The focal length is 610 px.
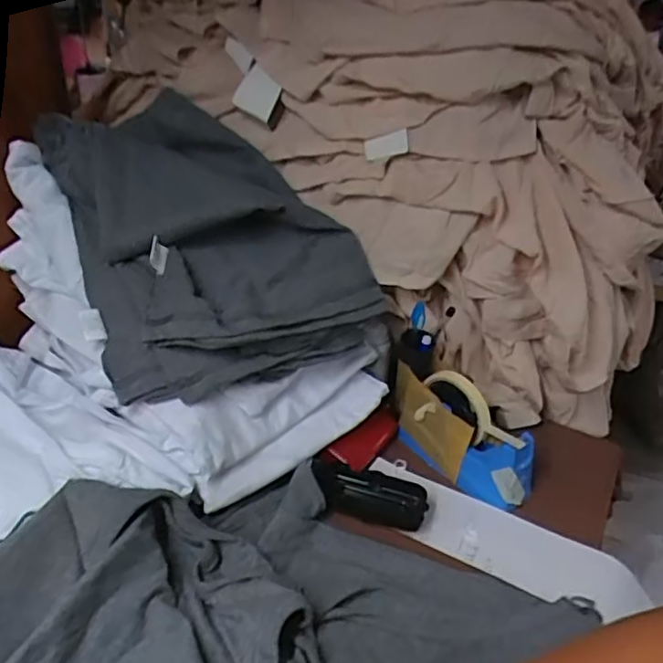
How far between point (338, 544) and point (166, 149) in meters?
0.456

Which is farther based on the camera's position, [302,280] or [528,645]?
[302,280]

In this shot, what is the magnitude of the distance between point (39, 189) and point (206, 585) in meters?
0.460

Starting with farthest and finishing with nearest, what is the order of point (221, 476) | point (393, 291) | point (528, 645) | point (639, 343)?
point (639, 343) → point (393, 291) → point (221, 476) → point (528, 645)

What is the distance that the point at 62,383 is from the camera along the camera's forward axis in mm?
668

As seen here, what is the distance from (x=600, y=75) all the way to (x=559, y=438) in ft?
1.346

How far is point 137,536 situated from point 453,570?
28.4 centimetres

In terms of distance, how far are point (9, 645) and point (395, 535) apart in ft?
1.105

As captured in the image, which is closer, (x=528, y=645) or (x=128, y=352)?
(x=528, y=645)

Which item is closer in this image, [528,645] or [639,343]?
[528,645]

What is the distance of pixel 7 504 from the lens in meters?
0.563

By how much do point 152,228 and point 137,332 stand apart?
11.5 cm

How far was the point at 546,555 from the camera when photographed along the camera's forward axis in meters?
0.583

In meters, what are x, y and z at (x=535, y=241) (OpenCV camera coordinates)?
(0.217, -0.095, 0.644)

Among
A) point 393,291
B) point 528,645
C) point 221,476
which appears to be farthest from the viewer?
point 393,291

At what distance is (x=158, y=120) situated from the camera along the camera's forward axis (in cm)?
63.8

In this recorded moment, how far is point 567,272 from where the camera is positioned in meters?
0.674

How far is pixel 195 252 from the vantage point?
64.7cm

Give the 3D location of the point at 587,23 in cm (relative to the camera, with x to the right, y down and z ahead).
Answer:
(26.5, -31.9, 62.9)

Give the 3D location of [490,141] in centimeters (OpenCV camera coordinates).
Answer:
(17.0, -20.3, 64.6)

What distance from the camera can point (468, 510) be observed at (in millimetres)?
624

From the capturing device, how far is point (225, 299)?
0.608m

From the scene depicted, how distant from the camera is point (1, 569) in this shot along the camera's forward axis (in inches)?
19.03
